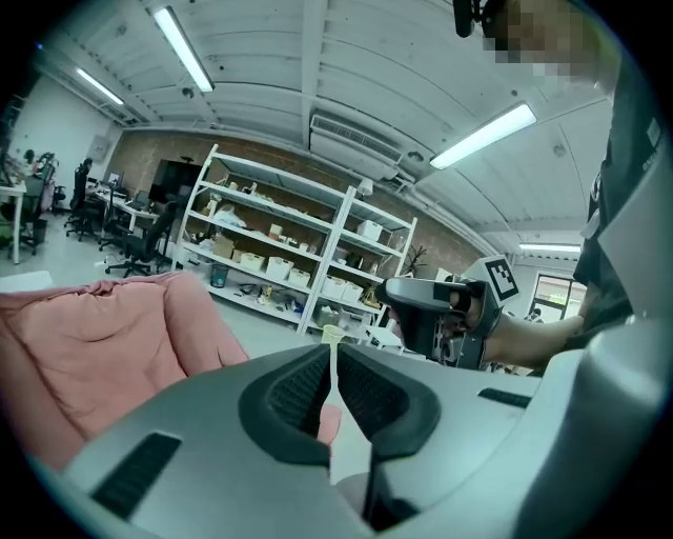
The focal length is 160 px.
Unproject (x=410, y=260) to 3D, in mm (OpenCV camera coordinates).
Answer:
(1666, -137, 3325)

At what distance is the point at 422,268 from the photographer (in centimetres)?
318.7

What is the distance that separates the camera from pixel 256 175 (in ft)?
8.05

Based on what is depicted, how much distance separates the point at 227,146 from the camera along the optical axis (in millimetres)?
2581

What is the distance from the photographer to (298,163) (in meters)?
2.82

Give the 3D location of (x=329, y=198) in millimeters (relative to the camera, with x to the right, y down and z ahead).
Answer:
(-96, -1151, 2553)

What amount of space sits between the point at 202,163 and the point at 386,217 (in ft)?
13.23

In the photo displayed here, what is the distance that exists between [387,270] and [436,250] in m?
1.53

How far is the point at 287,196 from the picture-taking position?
281.6 cm

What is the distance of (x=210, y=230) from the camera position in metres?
2.42

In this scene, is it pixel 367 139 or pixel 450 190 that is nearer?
pixel 367 139

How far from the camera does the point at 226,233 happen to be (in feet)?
7.67

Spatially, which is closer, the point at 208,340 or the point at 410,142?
the point at 208,340

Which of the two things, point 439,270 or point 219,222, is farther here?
point 439,270

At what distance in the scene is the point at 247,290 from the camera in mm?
2571

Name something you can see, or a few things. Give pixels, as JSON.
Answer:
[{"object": "seat", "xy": [90, 342]}]

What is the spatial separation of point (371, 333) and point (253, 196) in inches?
106.47

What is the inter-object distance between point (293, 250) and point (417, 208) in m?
2.91
